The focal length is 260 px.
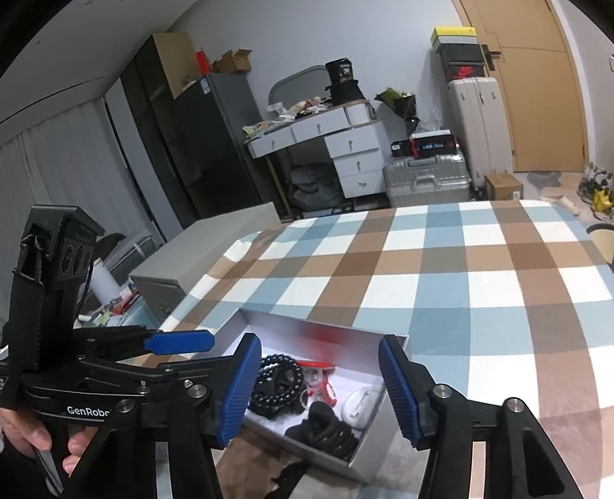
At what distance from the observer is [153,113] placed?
209.5 centimetres

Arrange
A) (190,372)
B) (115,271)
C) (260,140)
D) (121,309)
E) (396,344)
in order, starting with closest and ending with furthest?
1. (396,344)
2. (190,372)
3. (121,309)
4. (115,271)
5. (260,140)

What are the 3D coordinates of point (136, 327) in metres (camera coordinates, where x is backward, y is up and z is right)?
(-0.182, -0.063, -0.147)

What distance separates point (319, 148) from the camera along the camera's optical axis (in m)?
2.09

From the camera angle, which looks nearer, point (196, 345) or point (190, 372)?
point (190, 372)

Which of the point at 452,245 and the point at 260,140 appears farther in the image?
the point at 260,140

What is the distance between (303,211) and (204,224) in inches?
51.22

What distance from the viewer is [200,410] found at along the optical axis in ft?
0.21

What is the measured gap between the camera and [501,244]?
292 millimetres

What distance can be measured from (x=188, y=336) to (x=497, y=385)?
0.26 meters

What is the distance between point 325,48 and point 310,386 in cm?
223.3

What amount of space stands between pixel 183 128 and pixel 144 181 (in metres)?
1.08

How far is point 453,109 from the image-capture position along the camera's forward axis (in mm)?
1348

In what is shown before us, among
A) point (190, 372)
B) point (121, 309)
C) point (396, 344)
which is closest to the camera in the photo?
point (396, 344)

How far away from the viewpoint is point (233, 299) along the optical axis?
42.3cm

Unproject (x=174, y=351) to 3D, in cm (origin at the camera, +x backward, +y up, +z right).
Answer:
(-18.0, -8.0, -10.9)

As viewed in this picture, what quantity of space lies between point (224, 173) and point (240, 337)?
6.799ft

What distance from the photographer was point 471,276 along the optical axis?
0.27m

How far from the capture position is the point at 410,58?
1.43 metres

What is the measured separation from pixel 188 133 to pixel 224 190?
2.119 ft

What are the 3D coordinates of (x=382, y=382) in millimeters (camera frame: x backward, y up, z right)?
(-198, -114, 64)

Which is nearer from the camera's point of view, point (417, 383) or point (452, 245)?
point (417, 383)

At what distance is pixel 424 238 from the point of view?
0.38m
